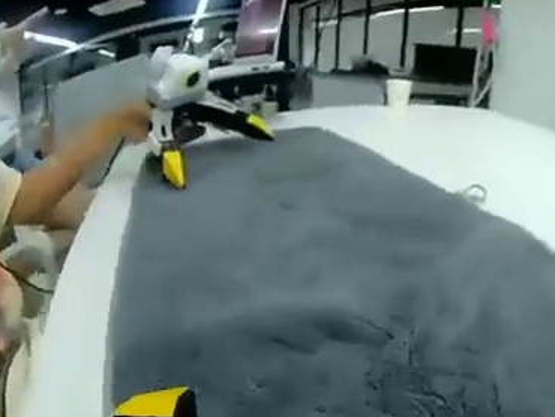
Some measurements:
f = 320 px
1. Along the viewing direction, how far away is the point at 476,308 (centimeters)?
17.0 centimeters.
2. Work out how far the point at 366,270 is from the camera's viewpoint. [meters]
0.228 meters.
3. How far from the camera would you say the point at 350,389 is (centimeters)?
14.1 centimeters.
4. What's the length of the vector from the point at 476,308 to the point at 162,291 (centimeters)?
23.9 centimeters.
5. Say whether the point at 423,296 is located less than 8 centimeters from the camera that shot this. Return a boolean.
False
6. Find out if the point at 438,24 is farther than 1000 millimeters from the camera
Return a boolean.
True
